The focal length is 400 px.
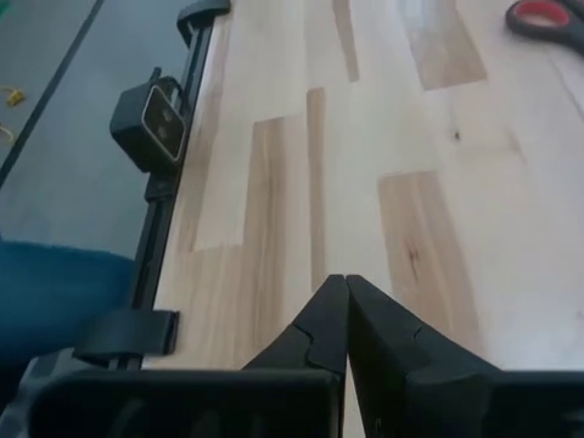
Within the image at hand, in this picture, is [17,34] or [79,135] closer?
[79,135]

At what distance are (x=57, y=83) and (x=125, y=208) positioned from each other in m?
1.296

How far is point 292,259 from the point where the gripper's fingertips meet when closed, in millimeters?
126

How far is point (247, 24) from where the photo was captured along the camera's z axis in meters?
0.403

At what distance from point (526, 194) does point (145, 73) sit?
2.261 m

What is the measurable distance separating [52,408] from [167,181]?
0.885ft

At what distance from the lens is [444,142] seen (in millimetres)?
254

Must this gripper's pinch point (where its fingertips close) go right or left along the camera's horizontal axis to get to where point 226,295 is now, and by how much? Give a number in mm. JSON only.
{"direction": "left", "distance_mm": 52}

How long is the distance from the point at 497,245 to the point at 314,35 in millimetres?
256

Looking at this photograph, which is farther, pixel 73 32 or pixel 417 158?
pixel 73 32

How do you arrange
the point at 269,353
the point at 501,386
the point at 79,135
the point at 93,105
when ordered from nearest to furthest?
the point at 501,386 < the point at 269,353 < the point at 79,135 < the point at 93,105

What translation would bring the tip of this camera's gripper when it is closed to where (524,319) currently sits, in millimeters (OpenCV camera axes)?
(96, 28, 74)

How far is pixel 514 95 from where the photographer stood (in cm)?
26.1

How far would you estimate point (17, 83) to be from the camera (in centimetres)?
248.3

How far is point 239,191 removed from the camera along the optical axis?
10.81 inches

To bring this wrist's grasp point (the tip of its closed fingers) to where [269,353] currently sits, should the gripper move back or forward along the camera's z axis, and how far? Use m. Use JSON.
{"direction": "back", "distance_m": 0.045}

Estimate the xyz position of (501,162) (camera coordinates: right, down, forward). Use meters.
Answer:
(0.128, -0.034, 0.234)

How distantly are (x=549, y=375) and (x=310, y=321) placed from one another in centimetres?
4.5

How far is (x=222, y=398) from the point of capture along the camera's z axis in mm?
35

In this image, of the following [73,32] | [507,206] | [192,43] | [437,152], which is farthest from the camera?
[73,32]

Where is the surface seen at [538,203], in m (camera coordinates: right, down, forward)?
(0.137, -0.009, 0.213)

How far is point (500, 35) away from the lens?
298mm

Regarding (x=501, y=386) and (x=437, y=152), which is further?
(x=437, y=152)

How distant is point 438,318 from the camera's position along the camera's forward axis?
19.3 cm

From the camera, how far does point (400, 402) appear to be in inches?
2.37

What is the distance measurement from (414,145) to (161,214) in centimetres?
18.1

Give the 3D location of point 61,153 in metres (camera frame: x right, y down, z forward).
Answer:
(-1.101, -0.312, 1.915)
